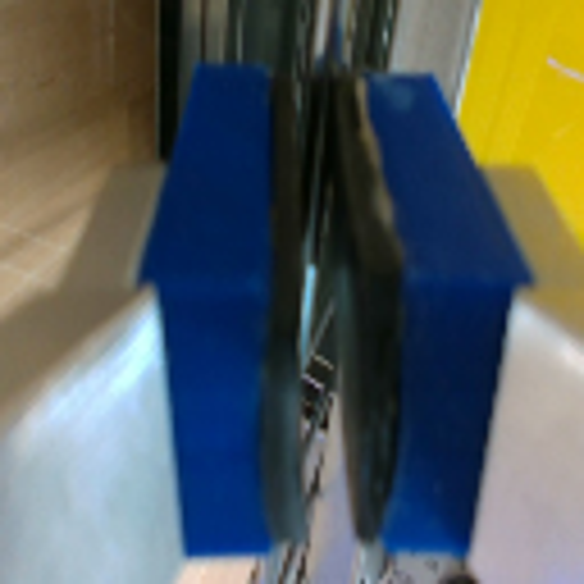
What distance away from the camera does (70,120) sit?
0.189 meters

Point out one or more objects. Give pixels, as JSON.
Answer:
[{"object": "yellow dish", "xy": [540, 102]}]

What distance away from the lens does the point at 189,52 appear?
230 millimetres
